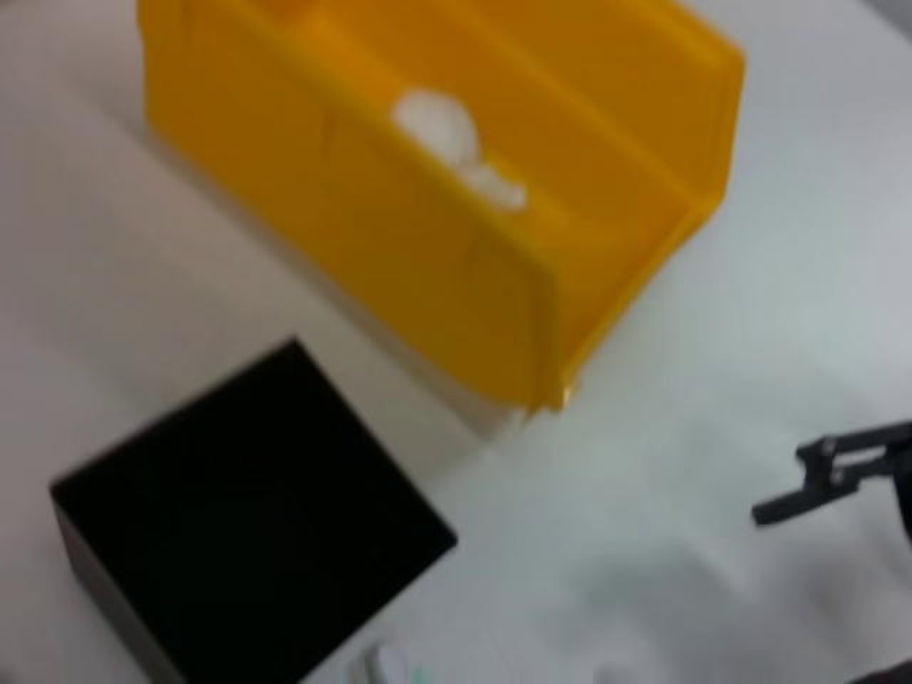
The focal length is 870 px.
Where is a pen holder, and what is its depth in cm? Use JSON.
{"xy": [255, 529], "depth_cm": 31.5}
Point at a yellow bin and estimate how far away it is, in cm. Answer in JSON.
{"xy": [472, 285], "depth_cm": 30.1}
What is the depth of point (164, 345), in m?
0.340
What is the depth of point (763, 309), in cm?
44.3
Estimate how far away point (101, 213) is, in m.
0.355
